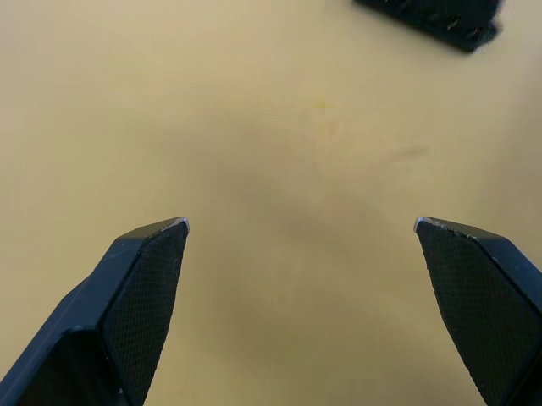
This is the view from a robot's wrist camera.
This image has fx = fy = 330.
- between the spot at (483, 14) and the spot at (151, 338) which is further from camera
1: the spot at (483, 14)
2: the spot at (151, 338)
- 1
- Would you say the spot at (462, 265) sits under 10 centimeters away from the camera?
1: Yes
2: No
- 1
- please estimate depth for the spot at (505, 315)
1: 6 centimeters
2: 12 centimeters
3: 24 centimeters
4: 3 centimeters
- 1
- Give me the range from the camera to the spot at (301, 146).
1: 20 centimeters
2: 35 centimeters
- 1
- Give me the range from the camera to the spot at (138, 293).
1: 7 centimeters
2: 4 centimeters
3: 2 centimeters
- 1
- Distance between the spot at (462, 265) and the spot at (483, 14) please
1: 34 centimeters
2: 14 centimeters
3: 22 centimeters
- 3
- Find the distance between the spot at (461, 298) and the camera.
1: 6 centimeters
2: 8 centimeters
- 2
